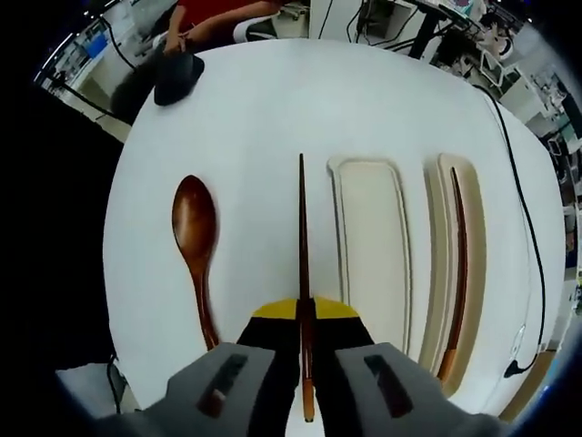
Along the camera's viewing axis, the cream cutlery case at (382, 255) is 5 inches out.
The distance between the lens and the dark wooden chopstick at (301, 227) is 5 inches.
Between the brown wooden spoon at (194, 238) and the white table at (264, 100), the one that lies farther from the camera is the white table.
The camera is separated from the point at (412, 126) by 6 inches.
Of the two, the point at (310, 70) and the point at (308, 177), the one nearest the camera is the point at (308, 177).
